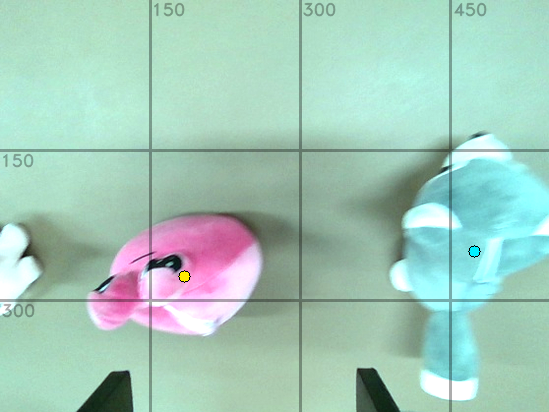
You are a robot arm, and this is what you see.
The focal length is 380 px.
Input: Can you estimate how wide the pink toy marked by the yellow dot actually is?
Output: ~173 mm
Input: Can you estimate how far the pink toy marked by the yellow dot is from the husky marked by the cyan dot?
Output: ~265 mm
